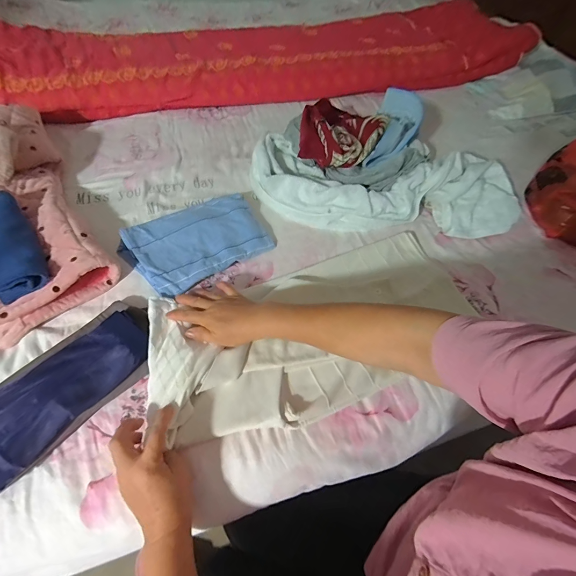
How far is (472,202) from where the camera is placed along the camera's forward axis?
2.117ft

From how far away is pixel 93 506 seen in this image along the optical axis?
37.0cm

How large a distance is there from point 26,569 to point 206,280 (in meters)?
0.43

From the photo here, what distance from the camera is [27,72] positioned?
725 mm

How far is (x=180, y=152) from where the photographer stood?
29.46 inches

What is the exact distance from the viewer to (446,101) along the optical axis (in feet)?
3.15

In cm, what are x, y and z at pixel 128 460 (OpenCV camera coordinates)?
(-18.0, 19.5, 34.2)

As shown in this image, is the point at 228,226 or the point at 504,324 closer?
the point at 504,324

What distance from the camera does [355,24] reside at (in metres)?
1.00

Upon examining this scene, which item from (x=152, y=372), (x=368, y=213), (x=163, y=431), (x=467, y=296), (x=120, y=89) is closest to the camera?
(x=163, y=431)

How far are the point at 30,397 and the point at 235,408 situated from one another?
265 mm

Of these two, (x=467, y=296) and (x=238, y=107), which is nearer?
(x=467, y=296)

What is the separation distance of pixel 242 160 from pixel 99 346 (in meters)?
0.52

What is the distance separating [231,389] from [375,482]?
265 mm

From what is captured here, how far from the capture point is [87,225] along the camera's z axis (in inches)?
22.23

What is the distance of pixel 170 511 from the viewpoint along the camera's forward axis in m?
0.33

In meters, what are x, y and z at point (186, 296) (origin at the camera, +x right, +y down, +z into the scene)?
(-0.167, 0.014, 0.500)

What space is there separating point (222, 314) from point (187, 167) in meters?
0.44

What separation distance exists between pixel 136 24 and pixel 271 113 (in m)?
0.75

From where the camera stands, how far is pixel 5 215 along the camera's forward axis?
1.648 ft

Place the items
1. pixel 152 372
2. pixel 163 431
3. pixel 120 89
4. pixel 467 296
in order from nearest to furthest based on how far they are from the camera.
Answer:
1. pixel 163 431
2. pixel 152 372
3. pixel 467 296
4. pixel 120 89

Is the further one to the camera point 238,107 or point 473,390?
point 238,107

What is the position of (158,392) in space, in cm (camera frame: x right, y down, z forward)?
(-17.4, 14.0, 40.8)
